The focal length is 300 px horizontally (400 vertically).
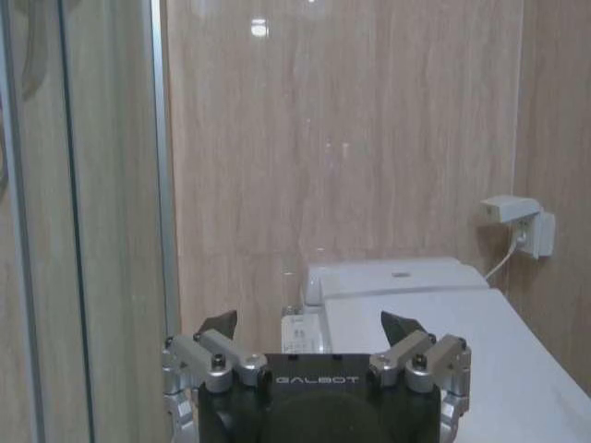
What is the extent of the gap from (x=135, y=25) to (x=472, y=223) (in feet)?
3.590

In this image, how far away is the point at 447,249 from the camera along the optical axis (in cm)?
97.2

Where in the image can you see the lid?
[442, 330]

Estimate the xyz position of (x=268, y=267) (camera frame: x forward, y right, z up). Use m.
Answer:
(0.928, -0.096, -0.095)

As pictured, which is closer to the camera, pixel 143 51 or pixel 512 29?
pixel 143 51

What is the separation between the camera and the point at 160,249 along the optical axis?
85.8 cm

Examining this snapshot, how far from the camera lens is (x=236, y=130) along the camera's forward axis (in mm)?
895

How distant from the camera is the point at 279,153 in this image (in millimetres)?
906

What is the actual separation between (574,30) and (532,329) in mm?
635

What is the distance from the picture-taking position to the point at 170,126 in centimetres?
87.4

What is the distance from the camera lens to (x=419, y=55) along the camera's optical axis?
91.2 cm

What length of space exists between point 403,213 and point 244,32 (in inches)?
25.10

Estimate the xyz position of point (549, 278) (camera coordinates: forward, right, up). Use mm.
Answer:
(852, 716, -112)

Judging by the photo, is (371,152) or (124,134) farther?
(371,152)

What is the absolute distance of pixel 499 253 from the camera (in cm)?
98.5

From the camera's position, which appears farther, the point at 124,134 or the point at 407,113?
the point at 407,113

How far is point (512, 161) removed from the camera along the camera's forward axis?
0.963 metres

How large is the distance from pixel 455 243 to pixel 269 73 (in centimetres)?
71.4

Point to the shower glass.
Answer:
[83,230]
